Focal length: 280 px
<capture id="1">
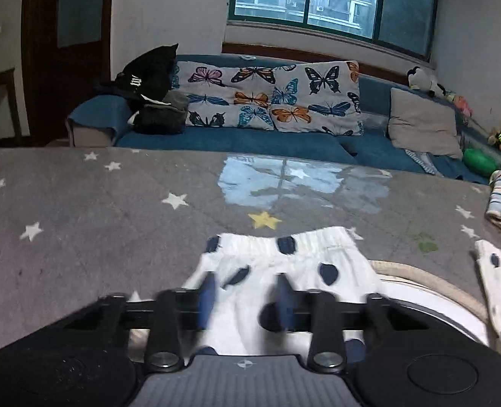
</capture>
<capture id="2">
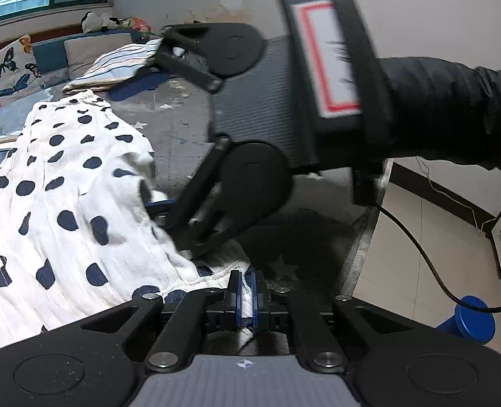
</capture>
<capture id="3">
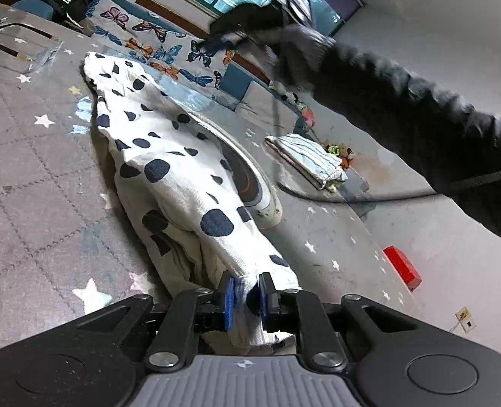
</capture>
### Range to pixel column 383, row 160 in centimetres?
206.7 cm

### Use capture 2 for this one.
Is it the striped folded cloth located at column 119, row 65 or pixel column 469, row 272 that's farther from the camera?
Pixel column 469, row 272

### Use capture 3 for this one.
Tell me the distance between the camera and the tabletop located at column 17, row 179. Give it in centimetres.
15.1 cm

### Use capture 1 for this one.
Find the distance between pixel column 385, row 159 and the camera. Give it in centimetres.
132.3 cm

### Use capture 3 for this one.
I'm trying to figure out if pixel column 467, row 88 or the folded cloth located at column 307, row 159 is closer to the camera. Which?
The folded cloth located at column 307, row 159

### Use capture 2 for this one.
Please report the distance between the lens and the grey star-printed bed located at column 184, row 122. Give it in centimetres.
36.4 cm

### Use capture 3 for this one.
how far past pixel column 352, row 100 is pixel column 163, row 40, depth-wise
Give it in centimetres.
131.6 cm

